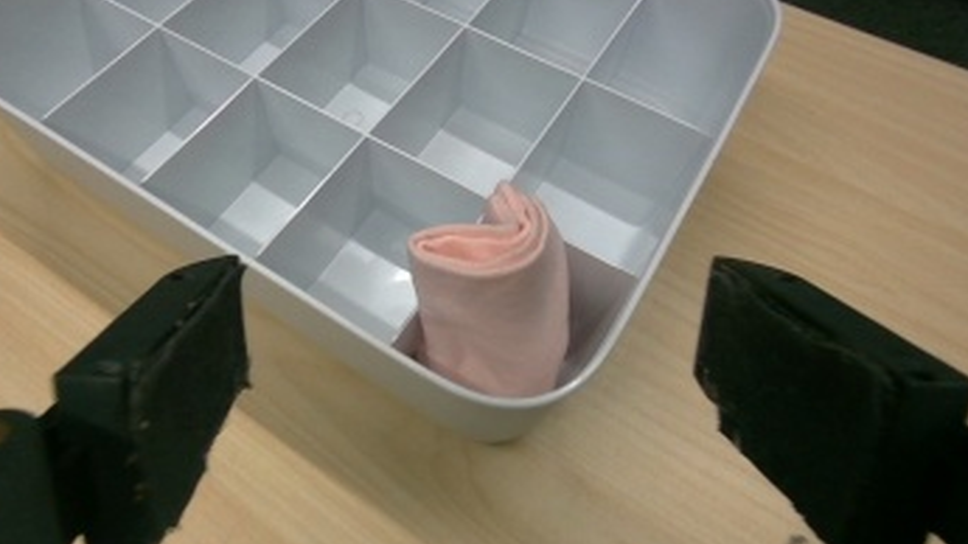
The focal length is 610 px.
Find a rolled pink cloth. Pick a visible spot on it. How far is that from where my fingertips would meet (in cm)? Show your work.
Where the fingertips would meet: pixel (464, 298), depth ≈ 11.2 cm
Rolled pink cloth: pixel (489, 293), depth ≈ 19.1 cm
Ahead = object depth - fingertip depth = 19.1 - 11.2 = 7.9 cm
Right of the fingertips ≈ 1.4 cm
Down from the fingertips ≈ 0.4 cm
Straight-line distance = sqrt(ahead^2 + right^2 + down^2) = sqrt(7.9^2 + 1.4^2 + 0.4^2) = 8.0 cm
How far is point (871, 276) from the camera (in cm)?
28.6
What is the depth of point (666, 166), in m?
0.28
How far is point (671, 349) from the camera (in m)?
0.27
